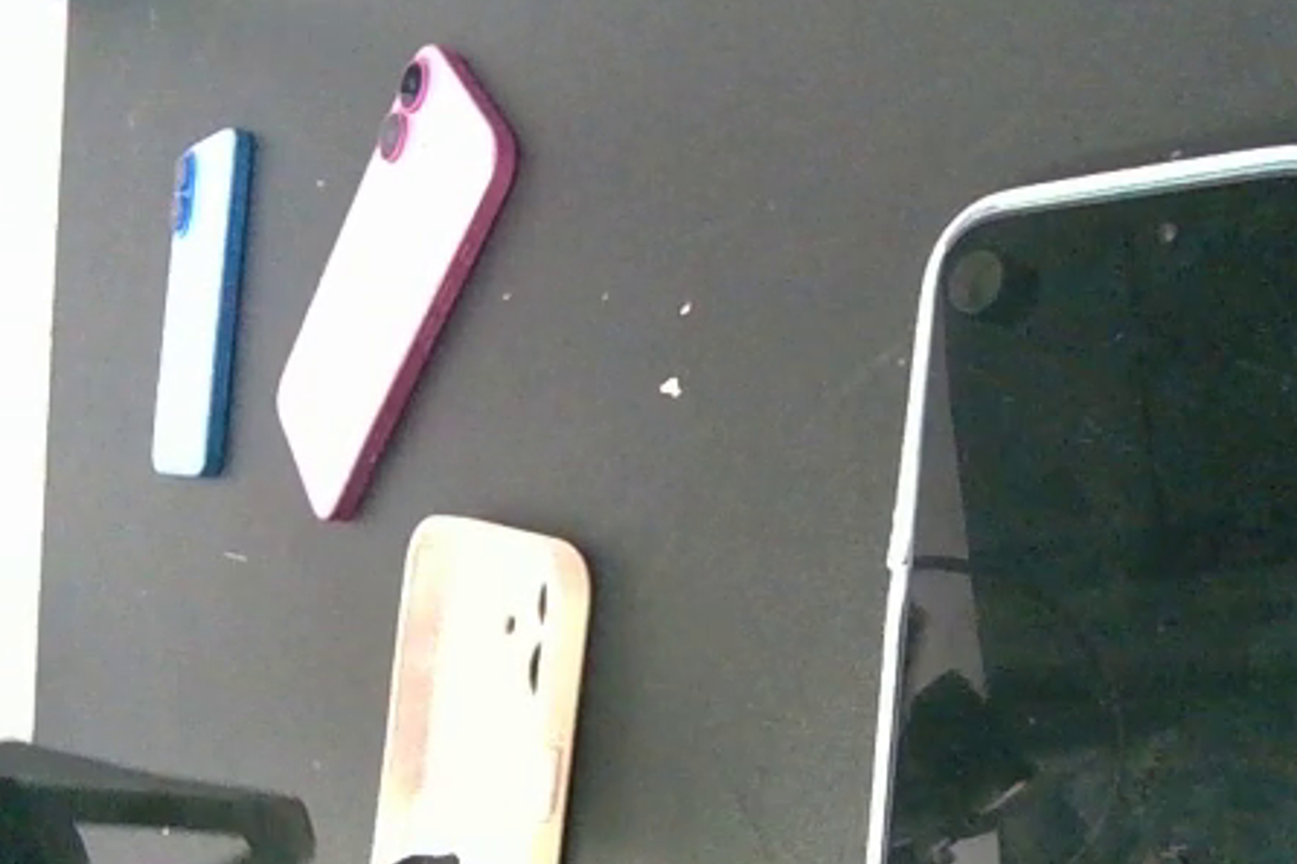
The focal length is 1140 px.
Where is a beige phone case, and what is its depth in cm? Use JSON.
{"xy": [495, 597], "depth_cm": 29.7}
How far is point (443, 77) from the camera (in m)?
0.329
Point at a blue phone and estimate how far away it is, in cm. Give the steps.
Location: (216, 167)
Edges: (185, 476), (217, 134)
Size in pixels = √((217 - 185)² + (476 - 134)²) = 343 px
Actual size ≈ 14.4 cm
Distance from the camera = focal length · actual size / size in pixels = 1140 · 14.4 / 343 = 47.9 cm
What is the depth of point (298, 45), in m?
0.439
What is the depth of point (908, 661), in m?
0.190
